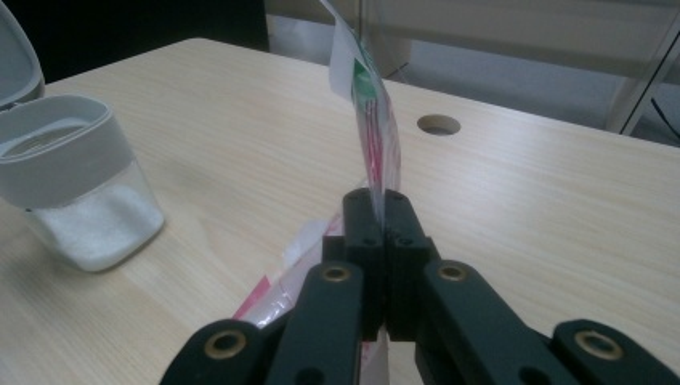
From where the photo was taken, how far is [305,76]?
0.527 meters

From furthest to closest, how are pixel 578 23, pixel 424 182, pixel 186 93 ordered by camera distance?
pixel 578 23 > pixel 186 93 > pixel 424 182

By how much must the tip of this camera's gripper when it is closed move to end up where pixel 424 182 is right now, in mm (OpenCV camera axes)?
(71, -16, 218)

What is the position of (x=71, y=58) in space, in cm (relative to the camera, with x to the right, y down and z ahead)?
(-61.5, -30.7, 79.4)

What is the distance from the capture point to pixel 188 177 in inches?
13.54

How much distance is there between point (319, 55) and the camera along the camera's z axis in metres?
2.331

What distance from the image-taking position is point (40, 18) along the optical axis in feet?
2.377

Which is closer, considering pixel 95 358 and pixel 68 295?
pixel 95 358

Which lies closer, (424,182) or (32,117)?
(32,117)

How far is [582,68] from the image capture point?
1.347 metres

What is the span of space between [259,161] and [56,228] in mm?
178

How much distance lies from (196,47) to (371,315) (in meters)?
0.686

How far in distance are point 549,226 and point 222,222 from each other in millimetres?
271

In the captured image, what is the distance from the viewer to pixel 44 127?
0.803 ft

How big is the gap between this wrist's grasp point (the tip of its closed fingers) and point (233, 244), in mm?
192

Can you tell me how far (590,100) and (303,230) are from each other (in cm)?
214.6

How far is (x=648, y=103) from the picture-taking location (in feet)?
4.265

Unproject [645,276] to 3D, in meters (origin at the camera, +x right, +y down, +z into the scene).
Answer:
(0.217, 0.060, 0.246)

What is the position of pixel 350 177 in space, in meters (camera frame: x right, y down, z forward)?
(0.011, -0.015, 0.339)

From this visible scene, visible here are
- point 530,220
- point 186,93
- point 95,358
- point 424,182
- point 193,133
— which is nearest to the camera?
point 95,358

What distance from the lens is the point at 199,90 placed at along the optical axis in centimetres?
49.5

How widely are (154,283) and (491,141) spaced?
34.8 cm

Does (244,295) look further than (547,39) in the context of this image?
No

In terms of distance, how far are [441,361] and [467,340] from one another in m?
0.016

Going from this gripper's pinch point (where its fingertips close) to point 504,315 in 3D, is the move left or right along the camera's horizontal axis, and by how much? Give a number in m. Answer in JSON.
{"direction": "right", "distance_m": 0.019}

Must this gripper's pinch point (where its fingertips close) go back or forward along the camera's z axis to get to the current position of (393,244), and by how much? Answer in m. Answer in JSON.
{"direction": "back", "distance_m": 0.033}

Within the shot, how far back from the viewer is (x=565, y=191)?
316 mm
